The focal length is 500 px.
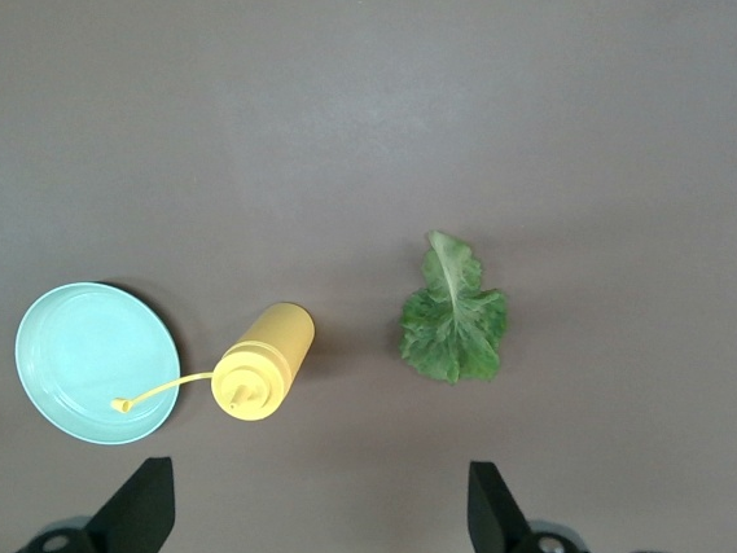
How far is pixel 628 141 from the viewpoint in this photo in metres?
0.504

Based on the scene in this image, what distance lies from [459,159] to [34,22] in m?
0.467

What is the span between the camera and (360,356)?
0.570 m

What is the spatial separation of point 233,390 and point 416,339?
0.218 metres

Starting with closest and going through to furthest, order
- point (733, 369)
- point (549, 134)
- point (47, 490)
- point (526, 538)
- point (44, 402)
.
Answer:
point (526, 538)
point (549, 134)
point (733, 369)
point (44, 402)
point (47, 490)

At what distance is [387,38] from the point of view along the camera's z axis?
19.68 inches

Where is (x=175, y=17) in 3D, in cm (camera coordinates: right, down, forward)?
(-19.7, -26.4, 51.0)

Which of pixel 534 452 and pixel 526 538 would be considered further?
pixel 534 452

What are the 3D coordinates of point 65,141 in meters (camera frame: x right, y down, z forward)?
(-0.333, -0.148, 0.544)

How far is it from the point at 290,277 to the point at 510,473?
344mm

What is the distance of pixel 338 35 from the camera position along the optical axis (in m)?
0.503

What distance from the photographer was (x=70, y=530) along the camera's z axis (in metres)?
0.108

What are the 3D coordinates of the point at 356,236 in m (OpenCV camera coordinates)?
(-0.013, -0.043, 0.542)

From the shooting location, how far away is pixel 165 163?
1.775ft

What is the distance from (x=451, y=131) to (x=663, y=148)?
0.691 ft

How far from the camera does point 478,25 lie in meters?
0.492

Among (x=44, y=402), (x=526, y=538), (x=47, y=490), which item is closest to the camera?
(x=526, y=538)

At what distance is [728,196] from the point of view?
1.666 feet

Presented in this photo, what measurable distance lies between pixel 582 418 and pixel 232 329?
412 millimetres

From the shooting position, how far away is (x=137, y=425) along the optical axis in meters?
0.590

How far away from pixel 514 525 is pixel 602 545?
0.606 m

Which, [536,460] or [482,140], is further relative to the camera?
[536,460]

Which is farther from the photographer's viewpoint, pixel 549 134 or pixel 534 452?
pixel 534 452
